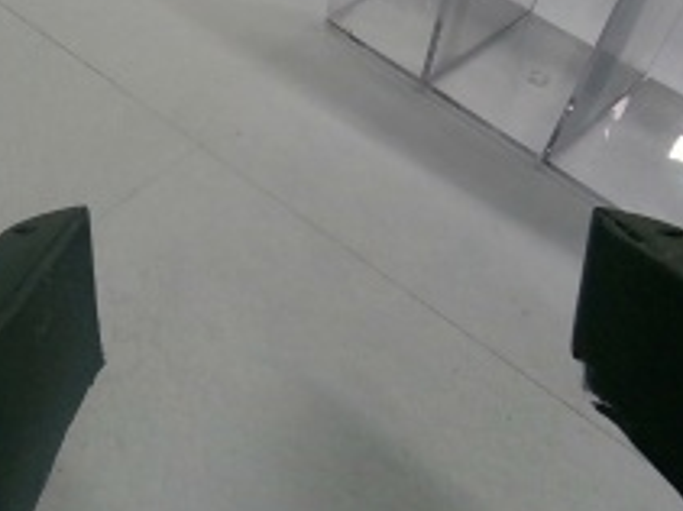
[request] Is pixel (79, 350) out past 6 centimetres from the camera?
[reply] yes
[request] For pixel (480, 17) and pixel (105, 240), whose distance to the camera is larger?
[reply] pixel (480, 17)
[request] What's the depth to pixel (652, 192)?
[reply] approximately 20 centimetres
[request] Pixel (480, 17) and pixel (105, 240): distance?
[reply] approximately 12 centimetres
